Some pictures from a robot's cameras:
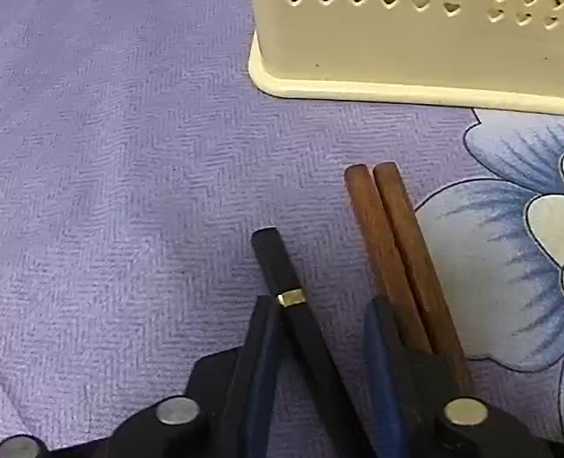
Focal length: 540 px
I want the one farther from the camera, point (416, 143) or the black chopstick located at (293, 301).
point (416, 143)
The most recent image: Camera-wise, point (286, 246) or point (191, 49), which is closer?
point (286, 246)
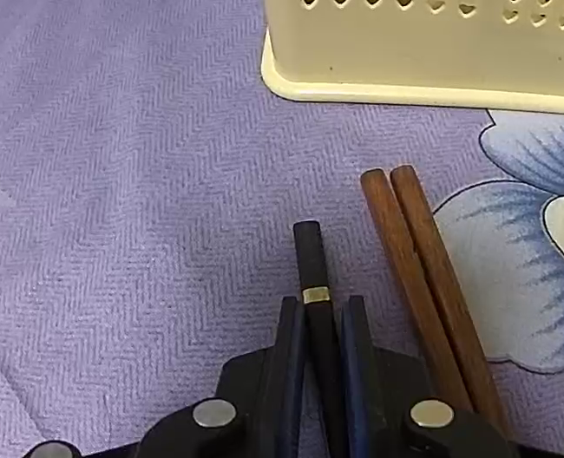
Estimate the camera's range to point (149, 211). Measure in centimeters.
15.0 cm
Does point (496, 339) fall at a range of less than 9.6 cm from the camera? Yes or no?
no
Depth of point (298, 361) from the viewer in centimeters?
9.6 cm
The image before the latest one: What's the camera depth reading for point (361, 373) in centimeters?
12.5 cm
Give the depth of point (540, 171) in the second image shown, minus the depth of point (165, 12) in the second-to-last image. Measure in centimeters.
-4.4 cm
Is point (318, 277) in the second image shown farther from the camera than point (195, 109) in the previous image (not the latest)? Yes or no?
no
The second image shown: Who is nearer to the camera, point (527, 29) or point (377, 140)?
point (527, 29)
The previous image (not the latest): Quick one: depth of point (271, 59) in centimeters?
16.1 cm
